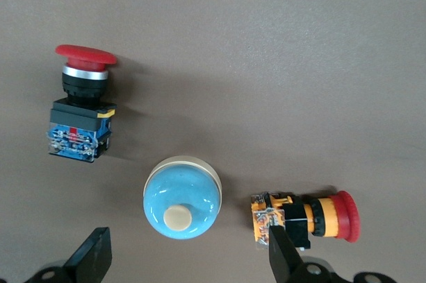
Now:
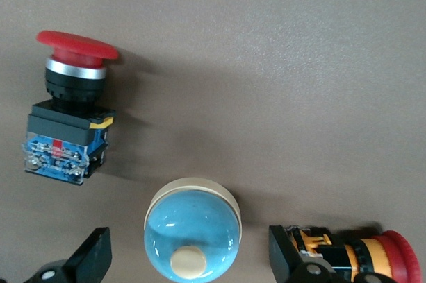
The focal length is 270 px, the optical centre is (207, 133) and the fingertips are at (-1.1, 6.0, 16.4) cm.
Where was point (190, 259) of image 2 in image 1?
[179, 215]
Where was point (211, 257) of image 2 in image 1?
[196, 215]
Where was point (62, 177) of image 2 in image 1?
[77, 156]
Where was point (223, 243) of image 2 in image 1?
[205, 205]
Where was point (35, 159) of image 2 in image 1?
[56, 143]
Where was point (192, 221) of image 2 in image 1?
[180, 187]
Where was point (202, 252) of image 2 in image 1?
[189, 210]
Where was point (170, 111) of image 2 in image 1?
[160, 103]
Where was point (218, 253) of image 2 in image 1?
[201, 213]
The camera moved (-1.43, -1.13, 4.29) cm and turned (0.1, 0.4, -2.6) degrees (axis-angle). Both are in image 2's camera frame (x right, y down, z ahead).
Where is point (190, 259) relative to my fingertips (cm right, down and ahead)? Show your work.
Same point in image 1: (179, 215)
Lens distortion: small
With the camera's turn undone = (179, 215) rotated by (-0.1, -0.4, 2.6) degrees = (173, 214)
Shift in y = 214 - 259 = -45 px
Pixels from centre = 214 - 133 = 81 px
Depth = (focal length * move down - pixels from centre * move ahead) / shift = (270 * (-1.13) - 81 * 4.29) / (-45) = (-305.1 - 347.49) / (-45) = -652.59 / (-45) = 14.5 cm
Right of the camera = (x - centre x) * depth / focal length = (190 - 207) * 14.5 / 270 = -0.9 cm
Down from the camera = (y - centre y) * depth / focal length = (259 - 133) * 14.5 / 270 = 6.8 cm
From the fingertips = (right, down, depth) - fingertips = (-0.9, 6.8, 14.5) - (-1.1, 6.0, 16.4) = (0.2, 0.8, -1.9) cm
Between the fingers? yes
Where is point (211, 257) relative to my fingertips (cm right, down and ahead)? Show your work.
Same point in image 1: (196, 215)
Lens distortion: small
With the camera's turn undone = (196, 215) rotated by (-0.1, -0.4, 2.6) degrees = (190, 215)
Shift in y = 215 - 257 = -42 px
Pixels from centre = 215 - 133 = 82 px
Depth = (focal length * move down - pixels from centre * move ahead) / shift = (270 * (-1.13) - 82 * 4.29) / (-42) = (-305.1 - 351.78) / (-42) = -656.88 / (-42) = 15.6 cm
Right of the camera = (x - centre x) * depth / focal length = (211 - 207) * 15.6 / 270 = 0.2 cm
Down from the camera = (y - centre y) * depth / focal length = (257 - 133) * 15.6 / 270 = 7.2 cm
From the fingertips = (right, down, depth) - fingertips = (0.2, 7.2, 15.6) - (-1.1, 6.0, 16.4) = (1.3, 1.2, -0.8) cm
Between the fingers? maybe
